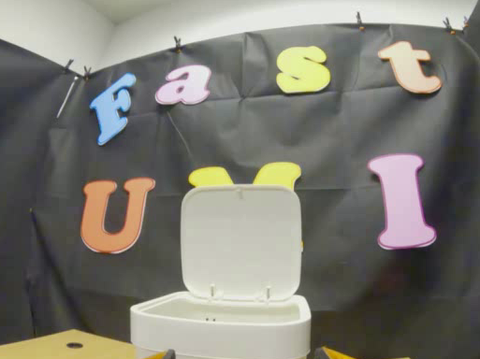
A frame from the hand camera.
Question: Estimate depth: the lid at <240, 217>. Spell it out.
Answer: forty-seven centimetres

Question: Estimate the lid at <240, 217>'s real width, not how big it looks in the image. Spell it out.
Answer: nineteen centimetres

